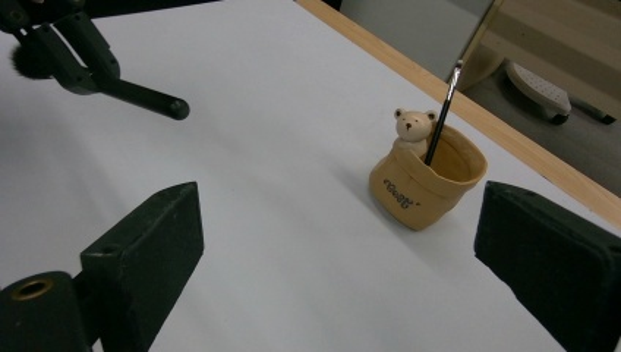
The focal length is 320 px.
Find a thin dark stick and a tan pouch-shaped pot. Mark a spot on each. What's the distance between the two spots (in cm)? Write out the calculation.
Thin dark stick: pixel (453, 82), depth ≈ 28.5 cm
Tan pouch-shaped pot: pixel (416, 189), depth ≈ 27.0 cm
Gap across the image ≈ 10.3 cm
Depth gap = 28.5 − 27.0 = 1.5 cm
Distance = √(gap across the image² + depth gap²) = √(10.3² + 1.5²) = 10.4 cm
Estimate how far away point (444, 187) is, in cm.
25.4
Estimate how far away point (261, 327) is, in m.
0.229
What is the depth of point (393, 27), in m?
1.548
